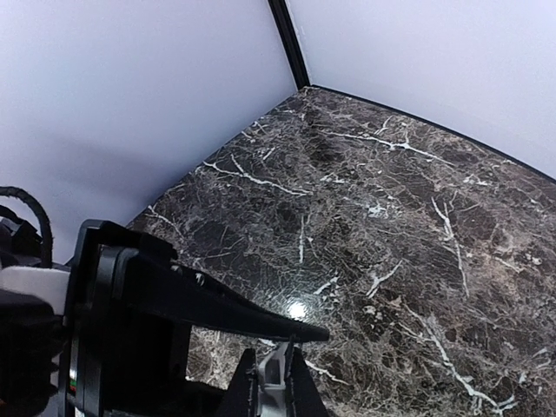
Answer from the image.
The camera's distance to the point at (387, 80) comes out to 57.2 centimetres.
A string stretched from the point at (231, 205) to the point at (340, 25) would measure 46.1 centimetres.
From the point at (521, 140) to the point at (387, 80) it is 30.9 centimetres.
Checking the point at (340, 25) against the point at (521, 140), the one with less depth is the point at (521, 140).
